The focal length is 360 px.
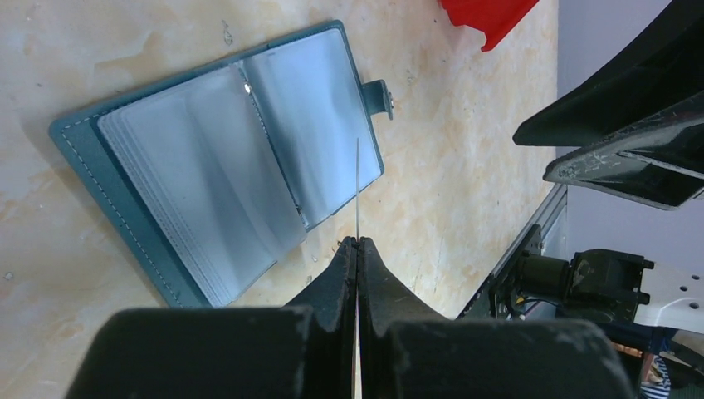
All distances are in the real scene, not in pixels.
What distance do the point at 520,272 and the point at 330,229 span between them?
0.382 meters

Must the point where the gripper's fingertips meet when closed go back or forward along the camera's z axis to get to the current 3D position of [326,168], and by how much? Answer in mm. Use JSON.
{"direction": "forward", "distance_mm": 61}

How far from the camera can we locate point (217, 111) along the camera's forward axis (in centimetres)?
15.7

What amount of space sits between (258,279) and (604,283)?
43.0cm

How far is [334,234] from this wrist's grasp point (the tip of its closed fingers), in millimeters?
92

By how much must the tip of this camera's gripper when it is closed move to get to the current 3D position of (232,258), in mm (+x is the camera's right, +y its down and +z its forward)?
(-60, 9, 21)

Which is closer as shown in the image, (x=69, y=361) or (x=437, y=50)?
(x=69, y=361)

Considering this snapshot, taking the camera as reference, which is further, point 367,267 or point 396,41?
point 396,41

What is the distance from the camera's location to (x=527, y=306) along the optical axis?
55.6cm

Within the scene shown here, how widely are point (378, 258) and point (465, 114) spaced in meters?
0.285

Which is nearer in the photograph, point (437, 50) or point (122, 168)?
point (122, 168)

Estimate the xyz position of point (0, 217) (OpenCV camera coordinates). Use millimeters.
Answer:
(-118, 6, 117)

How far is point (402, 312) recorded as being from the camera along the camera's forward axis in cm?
7.5

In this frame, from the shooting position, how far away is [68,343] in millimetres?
135

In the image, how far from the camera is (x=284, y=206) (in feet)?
0.631

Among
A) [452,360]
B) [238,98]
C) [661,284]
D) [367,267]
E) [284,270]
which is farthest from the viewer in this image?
[661,284]

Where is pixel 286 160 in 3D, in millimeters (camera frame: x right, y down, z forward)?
(-38, -21, 191)

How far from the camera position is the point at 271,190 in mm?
184

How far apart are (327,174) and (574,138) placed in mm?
148

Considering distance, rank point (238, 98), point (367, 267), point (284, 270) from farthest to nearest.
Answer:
point (284, 270), point (238, 98), point (367, 267)

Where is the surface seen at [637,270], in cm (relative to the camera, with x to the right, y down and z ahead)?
(33.8, 8.6, 42.8)

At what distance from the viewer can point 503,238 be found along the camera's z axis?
493mm

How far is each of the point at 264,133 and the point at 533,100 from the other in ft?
1.548

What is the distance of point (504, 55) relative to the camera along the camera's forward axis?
16.62 inches

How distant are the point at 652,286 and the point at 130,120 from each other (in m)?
0.527

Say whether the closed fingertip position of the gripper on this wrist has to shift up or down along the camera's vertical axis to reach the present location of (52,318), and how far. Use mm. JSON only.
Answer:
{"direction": "down", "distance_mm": 25}

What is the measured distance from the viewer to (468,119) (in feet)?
1.206
